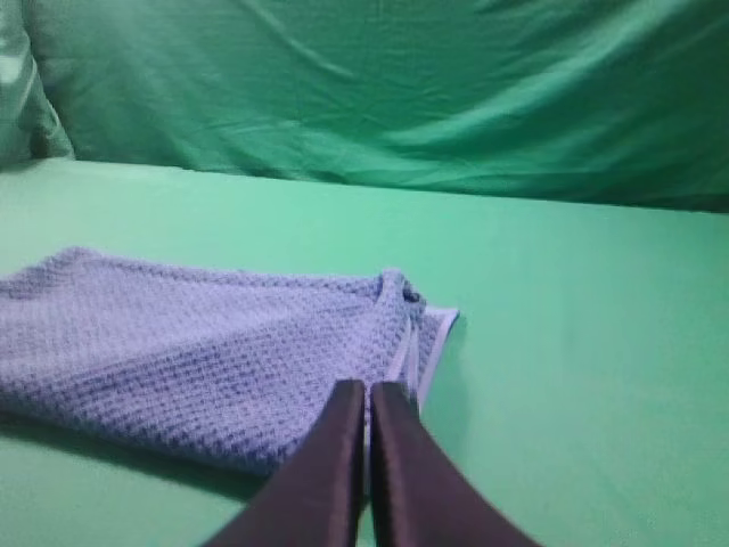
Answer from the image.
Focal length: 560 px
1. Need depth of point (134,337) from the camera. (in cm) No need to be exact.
42 cm.
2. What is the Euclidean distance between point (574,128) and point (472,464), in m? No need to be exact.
0.47 m.
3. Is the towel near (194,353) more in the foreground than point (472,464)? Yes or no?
No.
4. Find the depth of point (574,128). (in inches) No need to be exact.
26 in.
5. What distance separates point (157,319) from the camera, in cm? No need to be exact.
44 cm.
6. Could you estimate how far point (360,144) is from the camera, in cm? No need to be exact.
78 cm.
